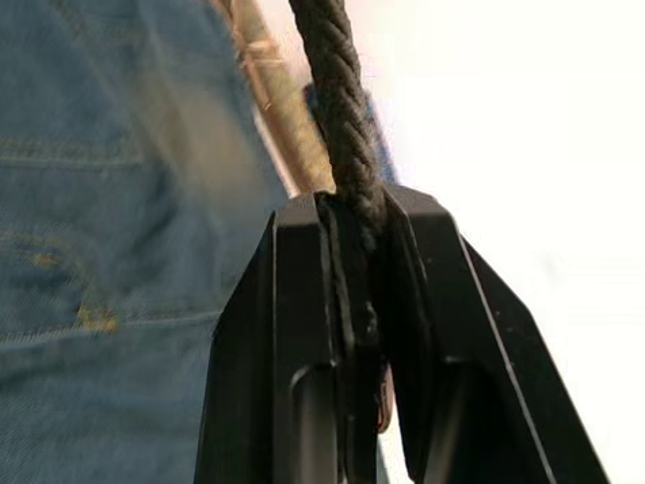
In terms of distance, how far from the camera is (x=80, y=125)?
256 mm

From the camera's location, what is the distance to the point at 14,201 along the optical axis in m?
0.200

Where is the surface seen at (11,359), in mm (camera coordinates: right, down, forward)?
(-102, 39, 171)

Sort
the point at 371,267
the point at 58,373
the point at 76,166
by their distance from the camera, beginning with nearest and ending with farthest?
the point at 371,267 < the point at 58,373 < the point at 76,166

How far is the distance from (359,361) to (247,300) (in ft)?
0.052

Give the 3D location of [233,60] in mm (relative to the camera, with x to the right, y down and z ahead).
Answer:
(-82, -168, 485)

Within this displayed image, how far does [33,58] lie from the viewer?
0.243 m

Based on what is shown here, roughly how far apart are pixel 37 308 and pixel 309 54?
6.05 inches

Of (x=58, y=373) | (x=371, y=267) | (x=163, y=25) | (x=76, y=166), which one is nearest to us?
(x=371, y=267)

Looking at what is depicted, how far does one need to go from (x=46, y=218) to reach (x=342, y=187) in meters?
0.175

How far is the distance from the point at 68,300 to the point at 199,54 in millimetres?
283

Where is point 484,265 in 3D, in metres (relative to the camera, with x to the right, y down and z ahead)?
(0.021, 0.003, 0.069)

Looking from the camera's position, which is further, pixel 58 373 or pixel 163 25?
pixel 163 25

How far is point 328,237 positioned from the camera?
7.5cm

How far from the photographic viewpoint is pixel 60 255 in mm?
210

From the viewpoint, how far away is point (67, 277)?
20.8cm

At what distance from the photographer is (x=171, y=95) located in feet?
1.185

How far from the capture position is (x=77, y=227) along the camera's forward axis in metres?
0.227

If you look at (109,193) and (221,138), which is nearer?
(109,193)

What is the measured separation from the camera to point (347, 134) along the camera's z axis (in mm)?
81

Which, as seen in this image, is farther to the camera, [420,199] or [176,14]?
[176,14]

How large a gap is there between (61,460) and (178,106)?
0.254 meters

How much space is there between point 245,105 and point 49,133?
26.5cm
